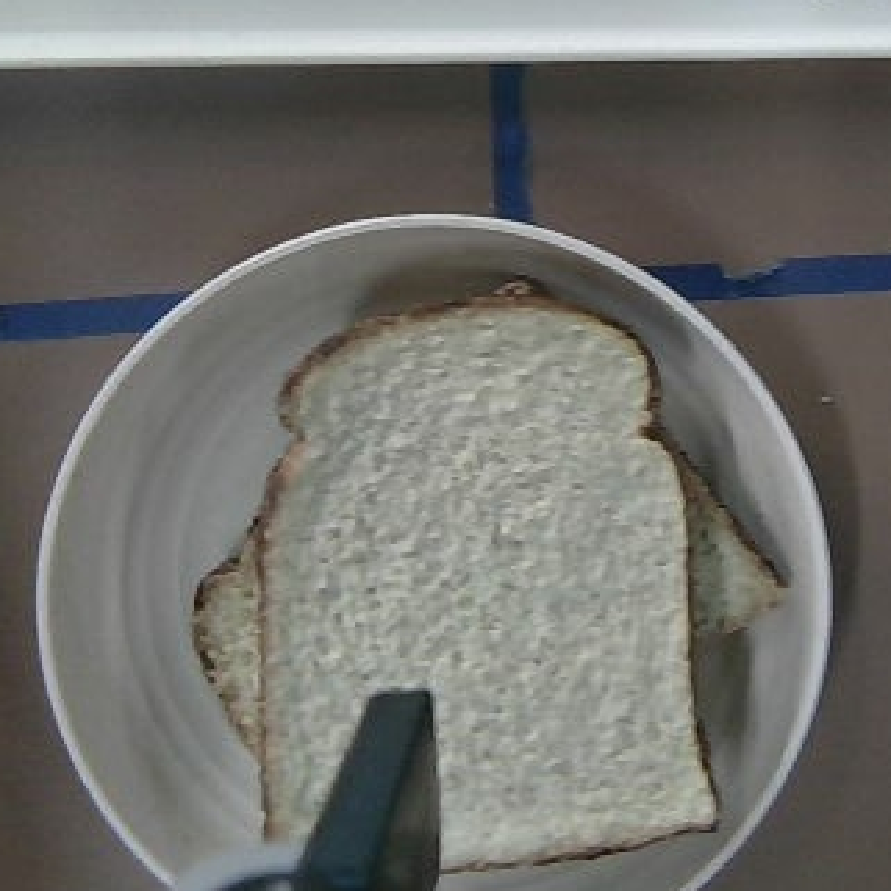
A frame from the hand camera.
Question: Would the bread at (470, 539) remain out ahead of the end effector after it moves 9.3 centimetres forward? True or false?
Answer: true

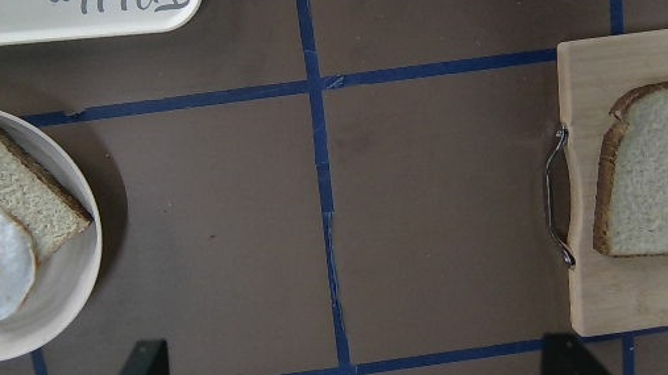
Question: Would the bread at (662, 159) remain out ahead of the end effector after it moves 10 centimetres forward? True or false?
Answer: true

